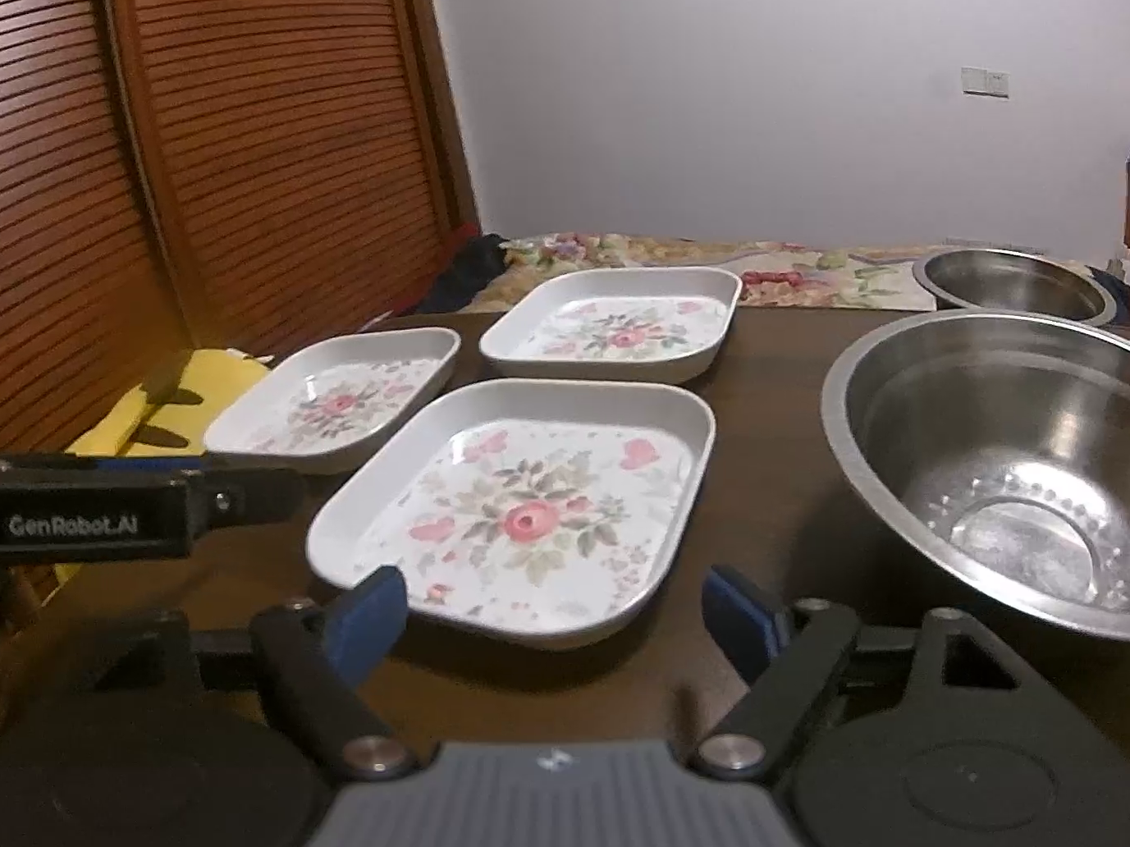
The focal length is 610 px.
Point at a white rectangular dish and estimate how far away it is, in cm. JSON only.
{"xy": [651, 325], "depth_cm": 38.8}
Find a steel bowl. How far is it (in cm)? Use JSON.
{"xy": [1039, 455], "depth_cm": 20.0}
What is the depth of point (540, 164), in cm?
217.4
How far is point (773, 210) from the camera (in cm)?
193.8
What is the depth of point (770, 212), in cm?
194.5
